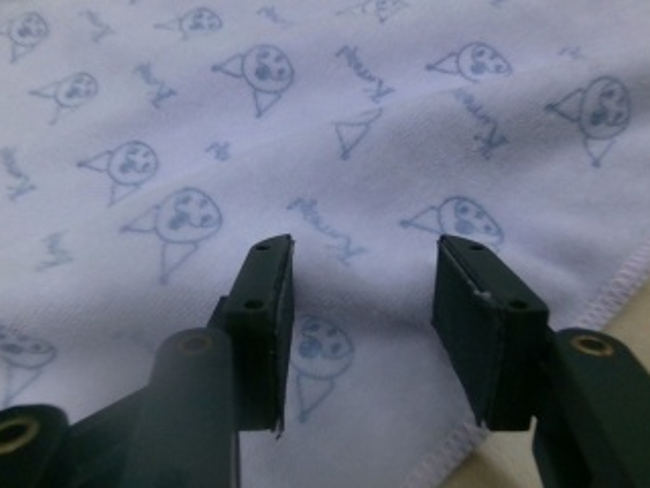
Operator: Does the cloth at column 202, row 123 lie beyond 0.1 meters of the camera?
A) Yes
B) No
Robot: A) Yes
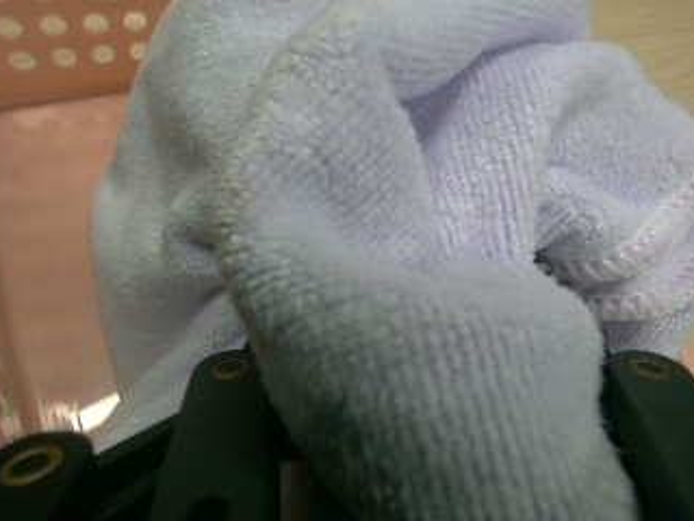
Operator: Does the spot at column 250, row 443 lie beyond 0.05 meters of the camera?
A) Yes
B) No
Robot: A) Yes
